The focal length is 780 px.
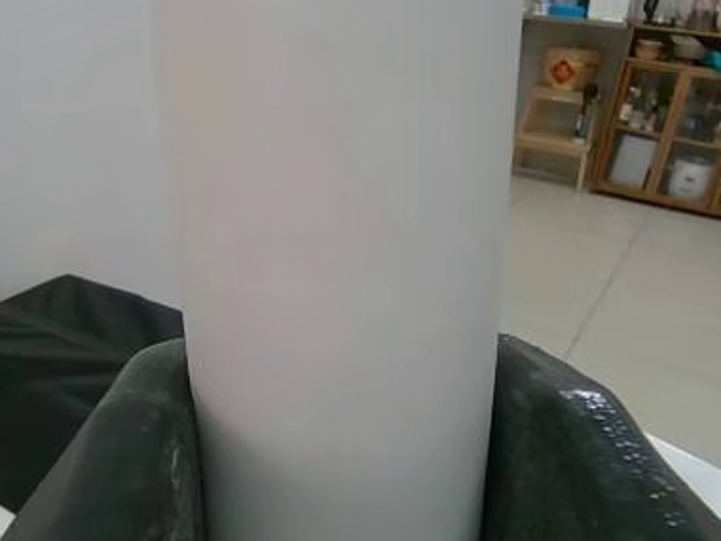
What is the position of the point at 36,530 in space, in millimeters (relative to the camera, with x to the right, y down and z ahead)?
(-25, 20, 57)

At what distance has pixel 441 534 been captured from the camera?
0.076m

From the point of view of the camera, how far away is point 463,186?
0.225 ft

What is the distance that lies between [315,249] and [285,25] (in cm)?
1.8

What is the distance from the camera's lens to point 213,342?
7.1 centimetres

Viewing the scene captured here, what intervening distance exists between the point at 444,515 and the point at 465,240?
27mm

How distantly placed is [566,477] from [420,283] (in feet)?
0.067

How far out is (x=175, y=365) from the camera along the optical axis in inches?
3.18

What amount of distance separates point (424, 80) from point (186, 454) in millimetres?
39

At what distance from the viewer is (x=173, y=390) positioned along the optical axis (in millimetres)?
76

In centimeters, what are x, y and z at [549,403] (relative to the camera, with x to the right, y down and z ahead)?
(1.7, 1.2, 7.4)

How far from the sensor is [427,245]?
6.7 cm

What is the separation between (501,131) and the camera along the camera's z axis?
0.072 metres

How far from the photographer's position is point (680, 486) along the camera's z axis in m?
0.065

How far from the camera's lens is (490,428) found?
0.263 ft

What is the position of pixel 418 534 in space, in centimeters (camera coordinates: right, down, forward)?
(0.5, 2.5, 7.4)

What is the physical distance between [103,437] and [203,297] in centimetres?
1.6
